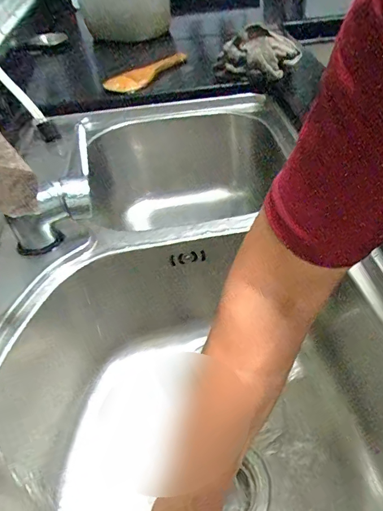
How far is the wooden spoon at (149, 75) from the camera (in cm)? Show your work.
Edges: (104, 89), (186, 59)
Real span across the view ≈ 16.6 cm
Span in pixels = √((186 − 104)² + (89 − 59)²) = 87 px
Focal length ≈ 390 px
Distance from the camera = focal length × real span / span in pixels = 390 × 16.6 / 87 = 74.4 cm
